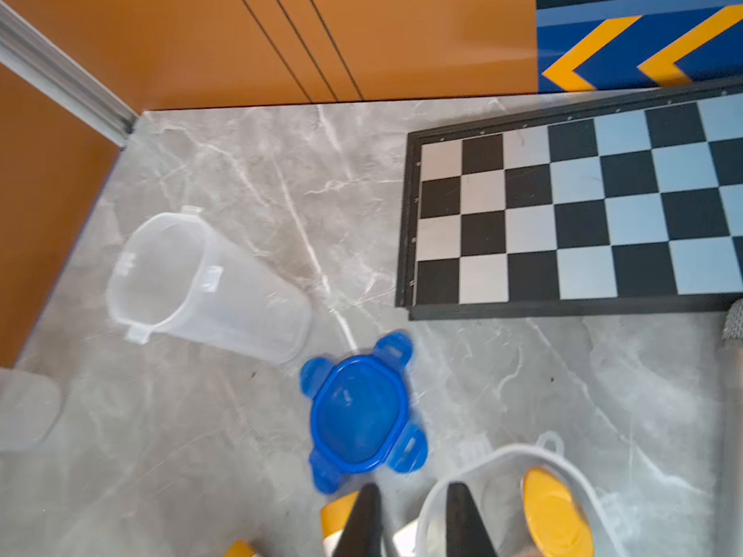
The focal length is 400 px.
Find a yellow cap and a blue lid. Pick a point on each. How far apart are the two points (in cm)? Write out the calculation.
Yellow cap: at (556, 522), depth ≈ 16.7 cm
Blue lid: at (364, 432), depth ≈ 31.7 cm
Offset in the image plane ≈ 10.0 cm
Depth offset = 31.7 - 16.7 = 15.0 cm
Distance = sqrt(offset in the image plane^2 + depth offset^2) = sqrt(10.0^2 + 15.0^2) = 18.0 cm
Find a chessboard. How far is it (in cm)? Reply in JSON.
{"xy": [685, 197], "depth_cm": 27.9}
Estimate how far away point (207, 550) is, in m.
0.33
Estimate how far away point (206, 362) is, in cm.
39.9
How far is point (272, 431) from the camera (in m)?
0.35
